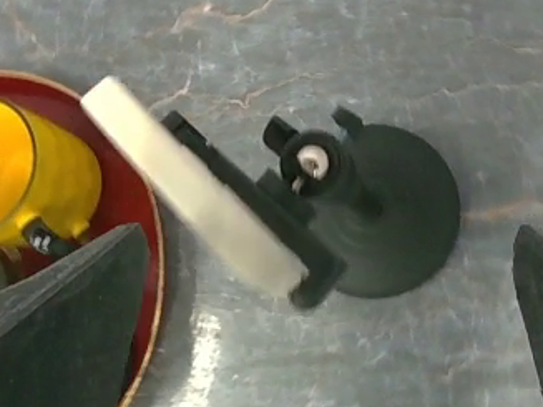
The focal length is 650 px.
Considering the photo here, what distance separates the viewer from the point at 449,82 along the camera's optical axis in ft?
1.390

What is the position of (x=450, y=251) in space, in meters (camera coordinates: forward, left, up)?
(0.401, -0.113, -0.030)

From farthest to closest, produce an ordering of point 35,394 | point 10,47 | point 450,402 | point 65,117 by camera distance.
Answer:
point 10,47
point 65,117
point 450,402
point 35,394

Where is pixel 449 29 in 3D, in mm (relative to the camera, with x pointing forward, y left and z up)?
(429, -122, 120)

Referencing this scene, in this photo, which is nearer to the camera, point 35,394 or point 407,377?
point 35,394

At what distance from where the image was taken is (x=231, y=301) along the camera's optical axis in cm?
44.3

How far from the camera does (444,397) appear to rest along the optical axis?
1.305 feet

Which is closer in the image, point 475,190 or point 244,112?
point 475,190

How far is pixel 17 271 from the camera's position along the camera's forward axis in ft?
1.545

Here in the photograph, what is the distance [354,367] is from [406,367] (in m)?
0.032

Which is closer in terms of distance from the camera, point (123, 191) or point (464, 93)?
point (464, 93)

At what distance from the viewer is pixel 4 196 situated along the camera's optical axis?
1.310 feet

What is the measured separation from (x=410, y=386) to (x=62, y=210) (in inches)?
9.63

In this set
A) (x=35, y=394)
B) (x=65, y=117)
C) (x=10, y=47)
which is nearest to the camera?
(x=35, y=394)

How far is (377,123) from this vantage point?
1.405 ft

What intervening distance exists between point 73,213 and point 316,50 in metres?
0.197

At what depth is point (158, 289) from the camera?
0.433 meters

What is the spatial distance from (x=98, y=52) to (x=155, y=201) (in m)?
0.136

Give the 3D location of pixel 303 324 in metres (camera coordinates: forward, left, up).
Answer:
(0.428, -0.021, -0.078)

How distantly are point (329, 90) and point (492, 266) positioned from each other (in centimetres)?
16.0

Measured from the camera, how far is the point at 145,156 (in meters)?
0.185

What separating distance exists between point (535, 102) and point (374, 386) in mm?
209

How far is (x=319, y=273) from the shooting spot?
0.763ft
